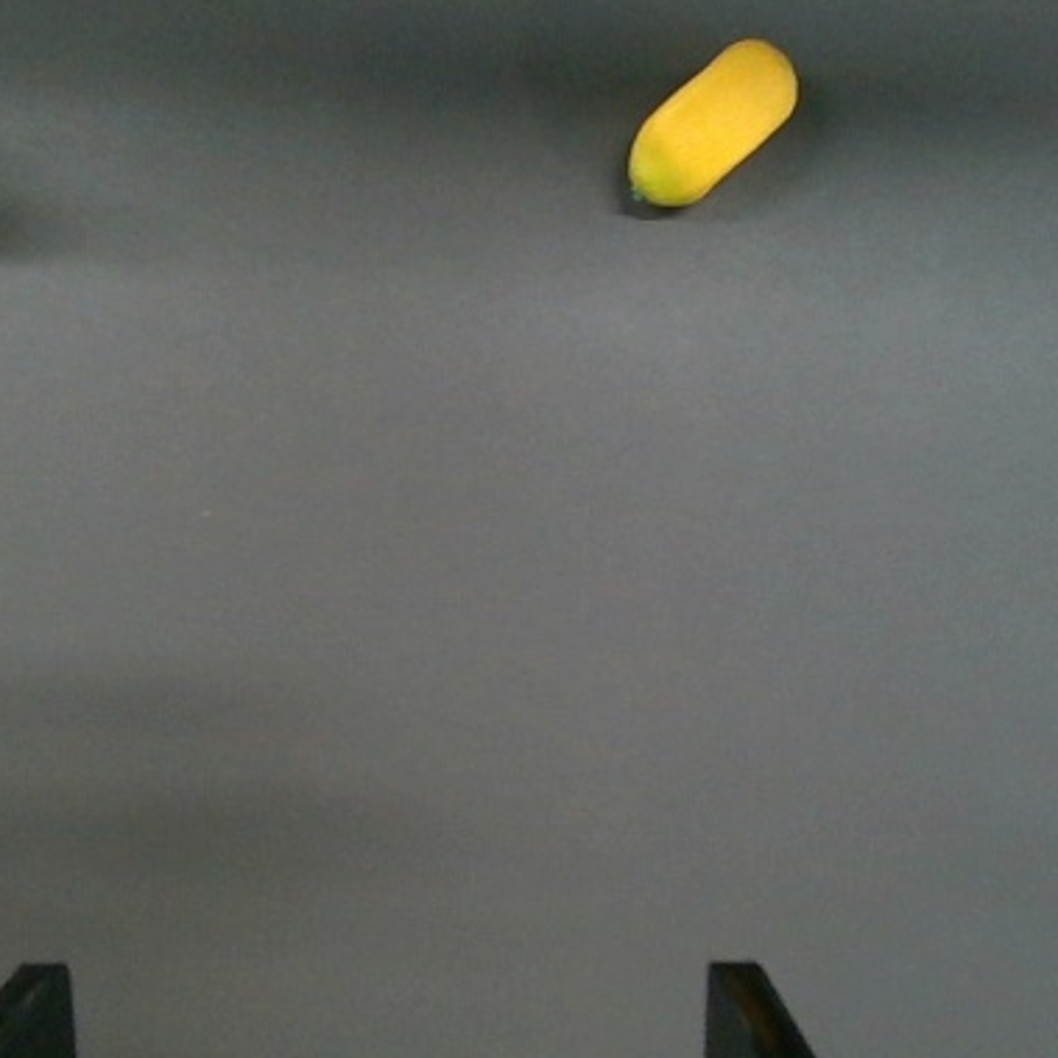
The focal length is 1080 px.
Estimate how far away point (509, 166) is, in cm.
52.1
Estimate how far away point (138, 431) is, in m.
0.546
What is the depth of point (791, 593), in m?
0.561
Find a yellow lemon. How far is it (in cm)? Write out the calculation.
Pixel: (732, 107)
Endpoints: (680, 91), (741, 160)
Span in the image = sqrt((741 - 680)**2 + (160 - 91)**2) = 92 px
Physical span ~ 4.1 cm
Depth = focal length * physical span / span in the image = 1080 * 4.1 / 92 = 48.1 cm
